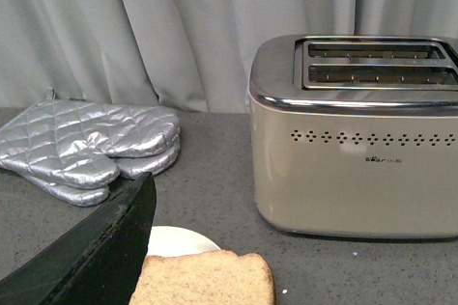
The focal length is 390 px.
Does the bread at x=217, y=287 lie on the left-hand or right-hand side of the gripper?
left
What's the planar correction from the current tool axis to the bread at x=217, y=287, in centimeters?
left 6.0 centimeters and down 25.2 centimeters
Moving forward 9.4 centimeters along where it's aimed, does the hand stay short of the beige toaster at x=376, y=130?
yes
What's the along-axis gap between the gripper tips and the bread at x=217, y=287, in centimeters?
~13.6 centimeters
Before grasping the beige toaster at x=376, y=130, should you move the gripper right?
yes
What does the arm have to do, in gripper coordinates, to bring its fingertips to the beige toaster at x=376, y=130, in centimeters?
right 7.8 centimeters, down 12.0 centimeters and forward 19.4 centimeters
